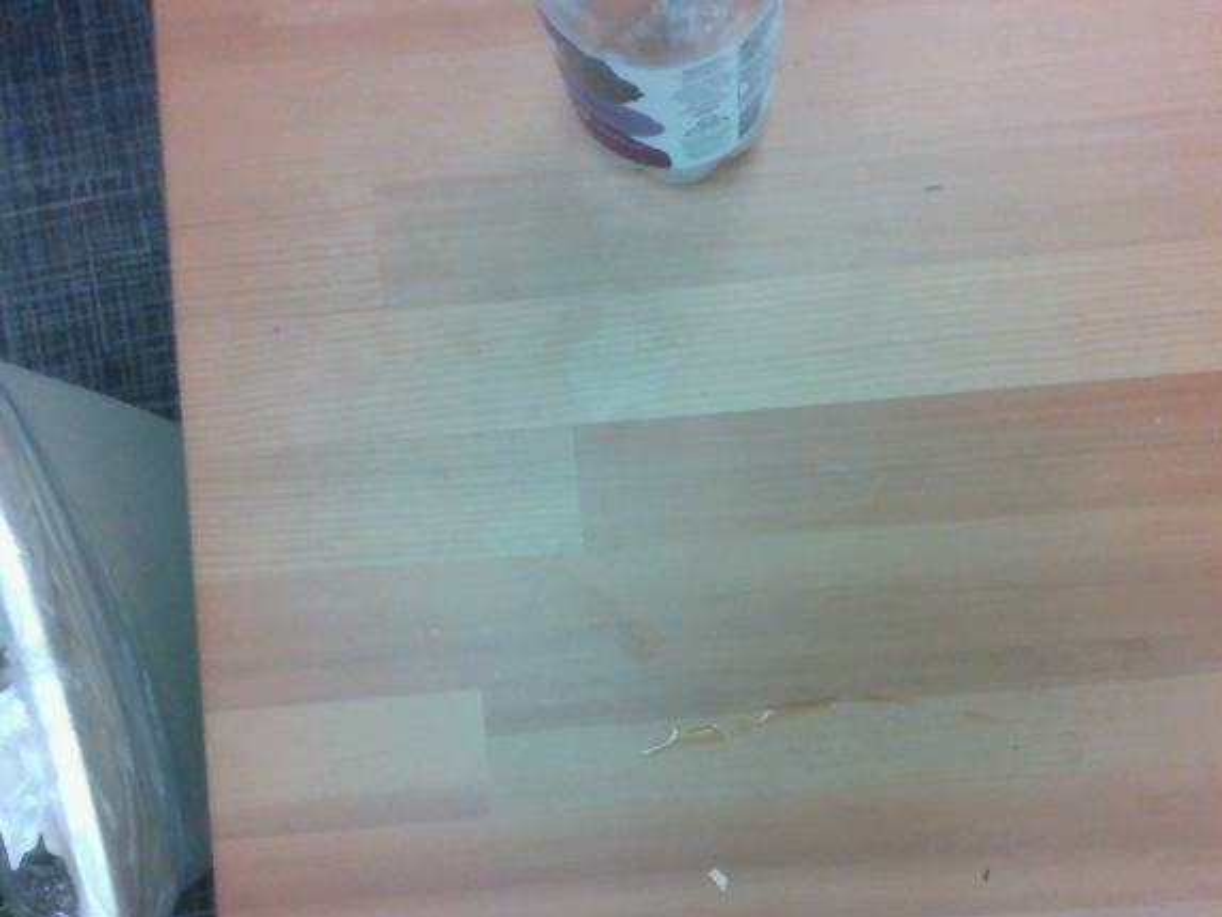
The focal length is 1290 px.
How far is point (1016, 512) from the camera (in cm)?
43.5
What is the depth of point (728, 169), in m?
0.441
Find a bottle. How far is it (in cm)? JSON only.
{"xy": [657, 84], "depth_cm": 34.1}
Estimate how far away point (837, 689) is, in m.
0.435
